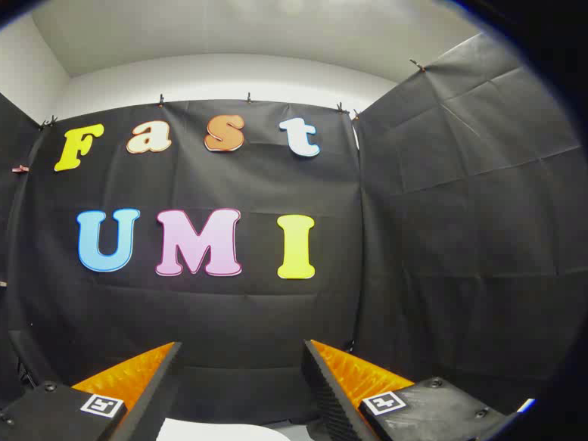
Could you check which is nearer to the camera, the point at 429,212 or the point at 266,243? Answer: The point at 429,212 is closer.
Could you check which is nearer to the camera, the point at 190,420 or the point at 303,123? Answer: The point at 190,420 is closer.
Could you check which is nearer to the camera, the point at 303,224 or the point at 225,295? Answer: The point at 225,295 is closer.
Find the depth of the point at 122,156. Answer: 0.962 meters or so.
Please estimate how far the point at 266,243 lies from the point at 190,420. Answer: Straight line: 0.990 meters.
